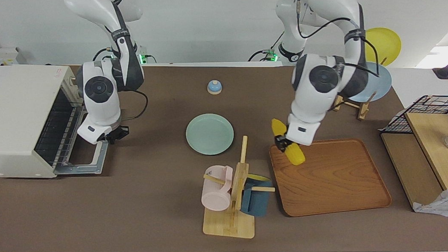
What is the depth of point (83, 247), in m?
0.79
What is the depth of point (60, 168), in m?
0.89
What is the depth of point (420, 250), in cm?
80.1
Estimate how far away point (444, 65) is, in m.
1.24
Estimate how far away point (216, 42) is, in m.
1.91
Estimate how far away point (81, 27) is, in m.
1.76
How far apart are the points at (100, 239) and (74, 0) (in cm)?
68.9
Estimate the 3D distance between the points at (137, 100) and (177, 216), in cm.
51.5
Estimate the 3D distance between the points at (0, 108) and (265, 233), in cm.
91.7
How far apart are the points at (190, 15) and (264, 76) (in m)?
0.78
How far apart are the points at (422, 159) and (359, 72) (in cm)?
57.9
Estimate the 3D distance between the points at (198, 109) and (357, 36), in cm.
62.2
